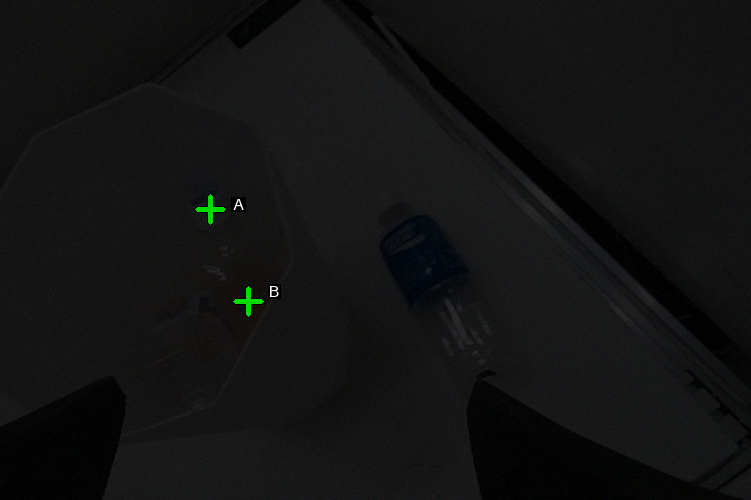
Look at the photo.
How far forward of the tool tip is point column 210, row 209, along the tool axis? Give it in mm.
274 millimeters
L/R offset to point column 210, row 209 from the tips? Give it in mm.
Left by 79 millimeters
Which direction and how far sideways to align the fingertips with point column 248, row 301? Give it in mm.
Left by 57 millimeters
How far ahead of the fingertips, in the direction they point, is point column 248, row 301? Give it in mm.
258 millimeters
